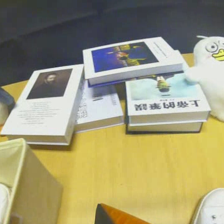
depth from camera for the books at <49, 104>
Somewhere near 47.3 centimetres.
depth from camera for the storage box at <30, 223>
Somewhere near 22.0 centimetres.
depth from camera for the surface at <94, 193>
Somewhere near 35.8 centimetres.
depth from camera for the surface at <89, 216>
Somewhere near 32.3 centimetres.
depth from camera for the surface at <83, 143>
Somewhere near 45.6 centimetres.
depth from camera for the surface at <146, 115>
Somewhere near 40.0 centimetres.
